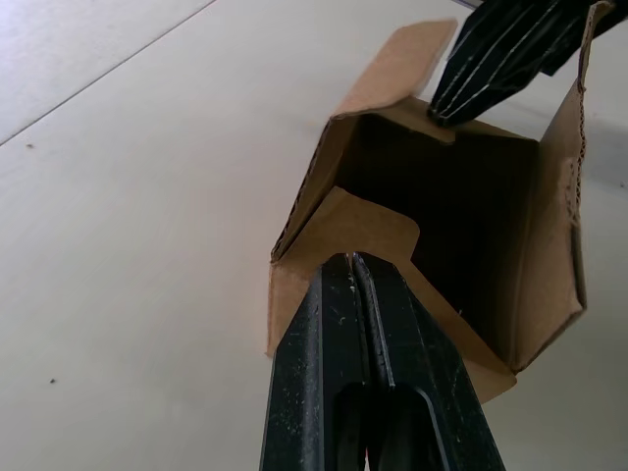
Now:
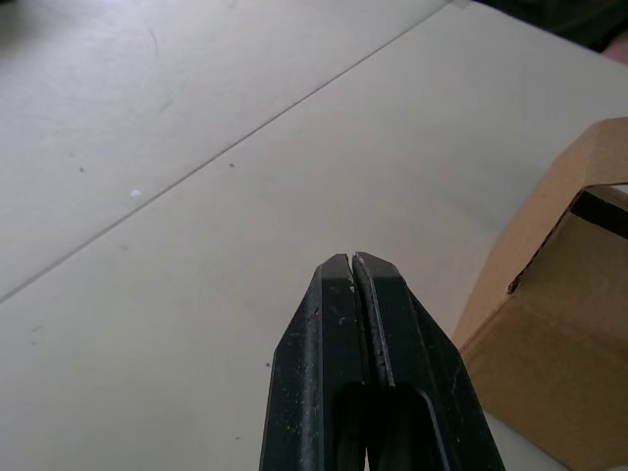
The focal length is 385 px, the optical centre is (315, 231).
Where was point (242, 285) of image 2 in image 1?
[27, 292]
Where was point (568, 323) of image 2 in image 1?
hidden
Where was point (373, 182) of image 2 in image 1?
[210, 142]
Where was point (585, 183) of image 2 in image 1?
[335, 113]
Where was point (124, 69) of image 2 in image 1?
out of view
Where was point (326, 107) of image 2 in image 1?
[159, 61]
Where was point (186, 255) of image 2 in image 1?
out of view
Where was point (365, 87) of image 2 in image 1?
[211, 33]
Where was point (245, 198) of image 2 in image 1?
[44, 184]
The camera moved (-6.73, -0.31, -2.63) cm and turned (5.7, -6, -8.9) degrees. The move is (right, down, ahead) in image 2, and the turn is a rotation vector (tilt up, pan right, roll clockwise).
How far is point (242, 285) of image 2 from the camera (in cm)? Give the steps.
Same point in image 1: (27, 292)
Lens distortion: too large to triangulate
Estimated depth ≈ 18.5 cm
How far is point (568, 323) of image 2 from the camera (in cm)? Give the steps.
Same point in image 1: hidden, so can't triangulate
Estimated depth ≈ 11.9 cm
